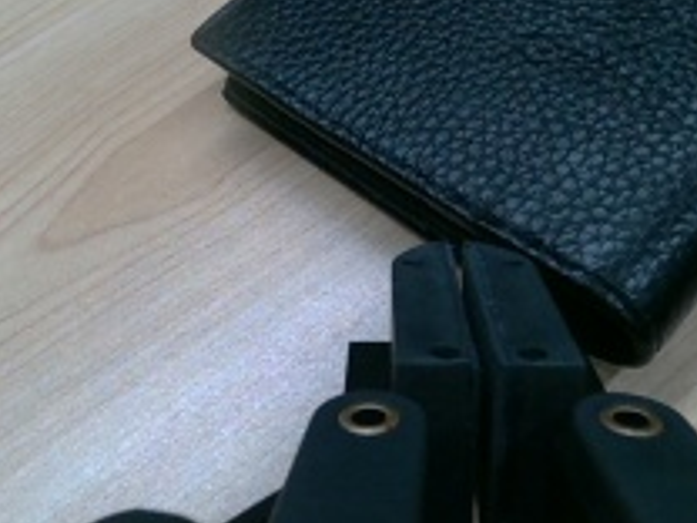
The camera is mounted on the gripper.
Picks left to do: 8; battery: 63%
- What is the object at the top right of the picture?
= A dark leather wallet
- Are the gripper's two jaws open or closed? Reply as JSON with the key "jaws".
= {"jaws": "closed"}
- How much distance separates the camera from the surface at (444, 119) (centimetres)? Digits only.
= 9.9
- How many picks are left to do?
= 8 picks
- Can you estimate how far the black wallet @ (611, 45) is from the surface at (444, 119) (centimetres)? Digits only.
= 2.5
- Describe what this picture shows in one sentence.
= A dark, pebbled leather wallet lies on a light wood-grain surface, with the black jaws of a gripper reaching up to its edge from below.
